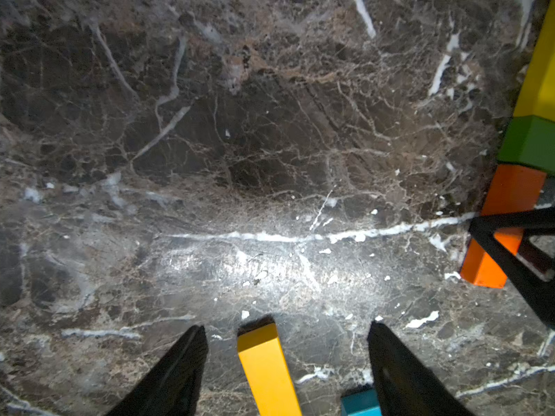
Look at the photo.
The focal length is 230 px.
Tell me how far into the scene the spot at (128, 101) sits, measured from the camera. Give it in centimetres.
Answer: Approximately 13.3 centimetres.
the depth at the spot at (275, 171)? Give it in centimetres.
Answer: Estimated at 15.3 centimetres.
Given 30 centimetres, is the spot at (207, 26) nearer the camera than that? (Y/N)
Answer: Y
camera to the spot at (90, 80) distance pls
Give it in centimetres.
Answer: Looks like 12.9 centimetres.
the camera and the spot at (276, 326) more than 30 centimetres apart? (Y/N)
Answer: N
